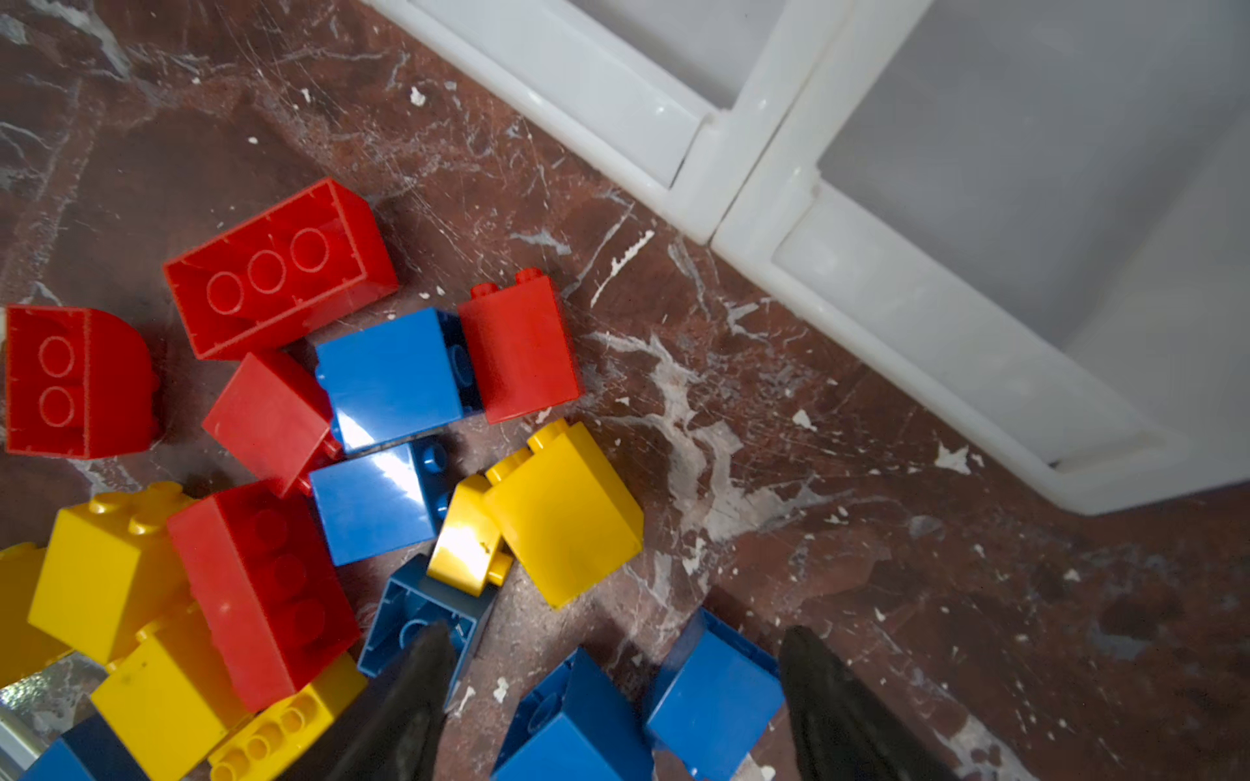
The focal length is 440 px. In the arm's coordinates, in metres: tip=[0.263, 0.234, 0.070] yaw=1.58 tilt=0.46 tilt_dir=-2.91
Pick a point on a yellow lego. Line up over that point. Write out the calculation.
Yellow lego: pixel (566, 513)
Going straight down, the gripper lands at: (617, 572)
Offset right in the picture ≈ -0.015 m
Offset up in the picture ≈ 0.016 m
Picture right, in the arm's axes = (cos(yaw), sin(yaw)) = (cos(1.58), sin(1.58)) = (-0.009, 1.000)
Picture up, in the arm's axes = (-sin(yaw), cos(yaw)) = (-1.000, -0.009)
Move = offset right × picture right + offset up × picture up = -0.015 × (-0.009, 1.000) + 0.016 × (-1.000, -0.009) = (-0.016, -0.015) m
New position = tip + move = (0.263, 0.234) + (-0.016, -0.015) = (0.247, 0.219) m
Distance to move = √((-0.016)² + (-0.015)²) = 0.022 m
Already lined up (within 0.02 m)? 0.022 ≥ 0.02, so no
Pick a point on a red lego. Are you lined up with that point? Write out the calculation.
Red lego: pixel (297, 267)
Going straight down, the gripper lands at: (617, 572)
Offset right in the picture ≈ -0.105 m
Offset up in the picture ≈ 0.088 m
Picture right, in the arm's axes = (cos(yaw), sin(yaw)) = (cos(1.58), sin(1.58)) = (-0.009, 1.000)
Picture up, in the arm's axes = (-sin(yaw), cos(yaw)) = (-1.000, -0.009)
Move = offset right × picture right + offset up × picture up = -0.105 × (-0.009, 1.000) + 0.088 × (-1.000, -0.009) = (-0.087, -0.106) m
New position = tip + move = (0.263, 0.234) + (-0.087, -0.106) = (0.176, 0.128) m
Distance to move = √((-0.087)² + (-0.106)²) = 0.137 m
Lined up (within 0.02 m)? 0.137 ≥ 0.02, so no
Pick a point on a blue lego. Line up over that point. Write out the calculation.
Blue lego: pixel (575, 736)
Going straight down, the gripper lands at: (617, 572)
Offset right in the picture ≈ -0.012 m
Offset up in the picture ≈ -0.045 m
Picture right, in the arm's axes = (cos(yaw), sin(yaw)) = (cos(1.58), sin(1.58)) = (-0.009, 1.000)
Picture up, in the arm's axes = (-sin(yaw), cos(yaw)) = (-1.000, -0.009)
Move = offset right × picture right + offset up × picture up = -0.012 × (-0.009, 1.000) + (-0.045) × (-1.000, -0.009) = (0.045, -0.012) m
New position = tip + move = (0.263, 0.234) + (0.045, -0.012) = (0.308, 0.222) m
Distance to move = √(0.045² + (-0.012)²) = 0.047 m
Already lined up (within 0.02 m)? 0.047 ≥ 0.02, so no
